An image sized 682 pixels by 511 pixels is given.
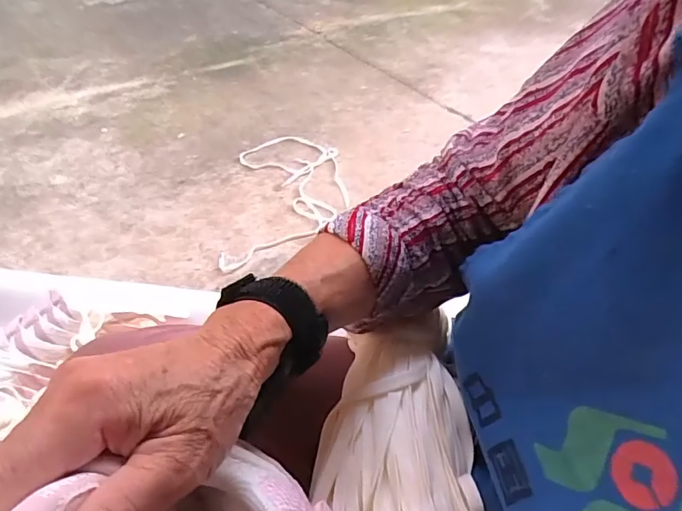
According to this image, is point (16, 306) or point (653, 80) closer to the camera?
point (653, 80)

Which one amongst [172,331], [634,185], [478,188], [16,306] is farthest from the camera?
[16,306]

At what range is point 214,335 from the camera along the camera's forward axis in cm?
21.6

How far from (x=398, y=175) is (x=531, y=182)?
1091 millimetres

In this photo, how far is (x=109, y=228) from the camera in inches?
44.99

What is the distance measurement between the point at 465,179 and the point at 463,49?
2.14 meters

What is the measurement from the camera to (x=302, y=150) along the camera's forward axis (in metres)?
1.45

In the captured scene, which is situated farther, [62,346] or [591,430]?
[62,346]

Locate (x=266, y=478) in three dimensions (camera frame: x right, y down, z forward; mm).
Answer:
(-34, 102, 213)

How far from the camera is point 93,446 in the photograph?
0.530 feet

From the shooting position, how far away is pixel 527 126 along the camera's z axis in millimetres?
270

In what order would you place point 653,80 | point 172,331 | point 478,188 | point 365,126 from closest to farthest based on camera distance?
point 653,80 → point 478,188 → point 172,331 → point 365,126

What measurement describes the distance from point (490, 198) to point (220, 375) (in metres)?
0.20

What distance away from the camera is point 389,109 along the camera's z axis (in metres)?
1.70

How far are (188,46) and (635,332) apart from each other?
2463mm

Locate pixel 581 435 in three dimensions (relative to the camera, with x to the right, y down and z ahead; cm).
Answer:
(10.8, 8.2, 22.3)

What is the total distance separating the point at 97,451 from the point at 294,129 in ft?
4.92

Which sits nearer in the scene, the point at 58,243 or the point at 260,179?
the point at 58,243

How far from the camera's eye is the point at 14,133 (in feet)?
5.07

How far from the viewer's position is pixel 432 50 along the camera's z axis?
2.27 metres

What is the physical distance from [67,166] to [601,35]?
4.978ft

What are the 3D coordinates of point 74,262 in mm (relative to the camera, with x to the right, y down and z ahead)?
(-622, 16, 1048)

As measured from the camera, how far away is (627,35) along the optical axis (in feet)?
0.73
